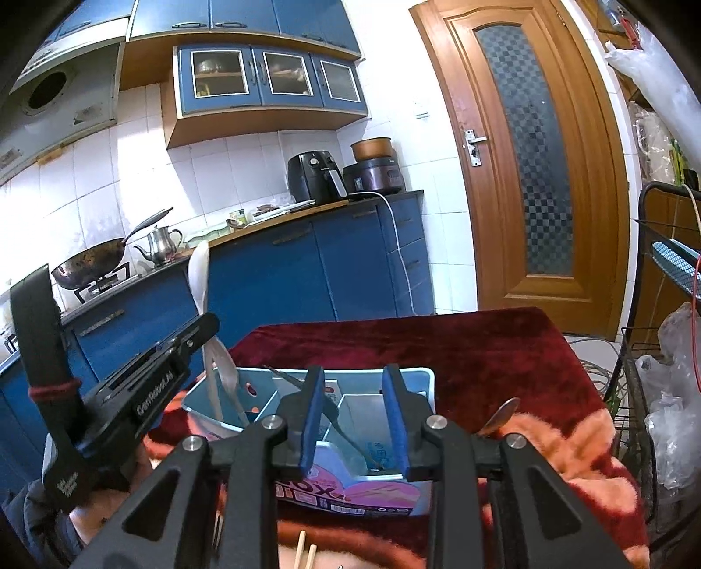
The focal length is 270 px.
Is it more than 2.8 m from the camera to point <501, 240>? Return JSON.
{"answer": false}

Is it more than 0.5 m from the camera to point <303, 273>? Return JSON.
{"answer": true}

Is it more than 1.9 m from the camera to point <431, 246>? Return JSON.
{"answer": false}

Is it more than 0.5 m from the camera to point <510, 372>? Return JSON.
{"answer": false}

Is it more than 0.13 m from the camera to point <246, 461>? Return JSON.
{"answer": false}

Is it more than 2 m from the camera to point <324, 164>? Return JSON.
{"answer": false}

